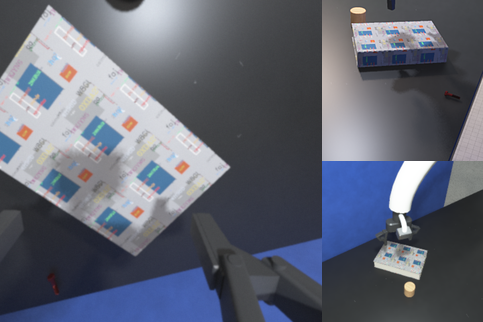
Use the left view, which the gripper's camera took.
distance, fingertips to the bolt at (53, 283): 20.5cm
